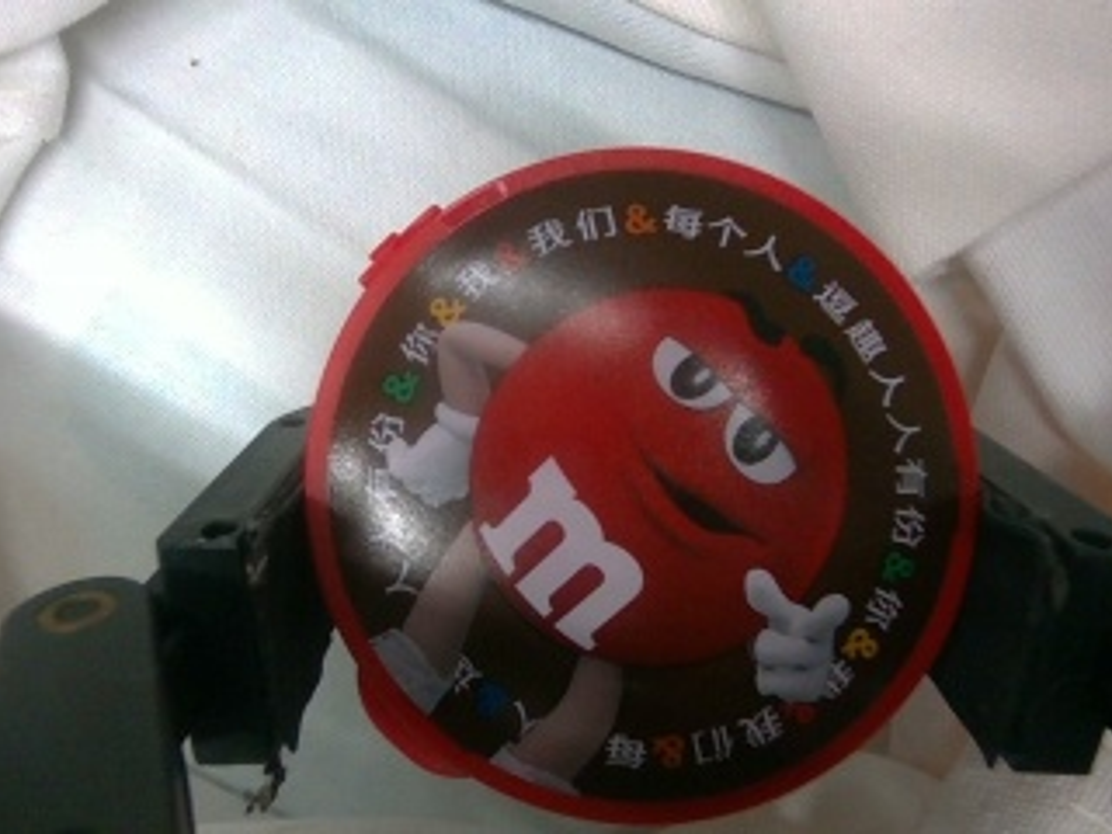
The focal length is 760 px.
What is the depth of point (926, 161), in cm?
11.0
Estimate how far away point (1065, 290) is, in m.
0.106
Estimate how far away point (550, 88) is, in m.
0.148
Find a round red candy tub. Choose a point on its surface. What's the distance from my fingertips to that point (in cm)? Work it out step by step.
Where the fingertips would meet: at (593, 460), depth ≈ 11.2 cm
Round red candy tub: at (641, 477), depth ≈ 7.7 cm
Ahead = object depth - fingertip depth = 7.7 - 11.2 = -3.5 cm
Right of the fingertips ≈ 0.2 cm
Down from the fingertips ≈ 0.0 cm
Total distance = √(ahead² + right² + down²) = √((-3.5)² + 0.2² + 0.0²) = 3.5 cm
